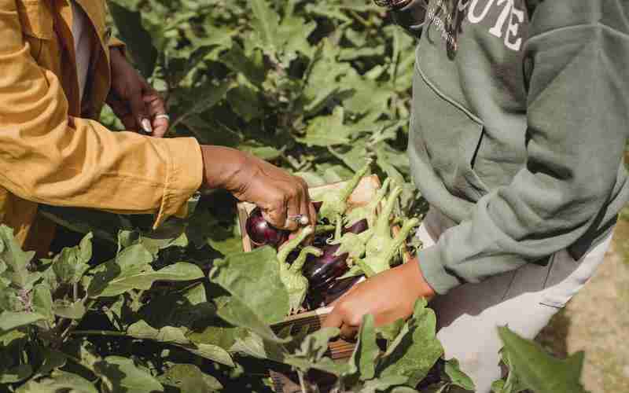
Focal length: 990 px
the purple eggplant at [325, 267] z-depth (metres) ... 1.61
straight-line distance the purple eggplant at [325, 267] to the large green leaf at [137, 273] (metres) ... 0.32
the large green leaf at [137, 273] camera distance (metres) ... 1.47
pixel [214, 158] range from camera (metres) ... 1.54
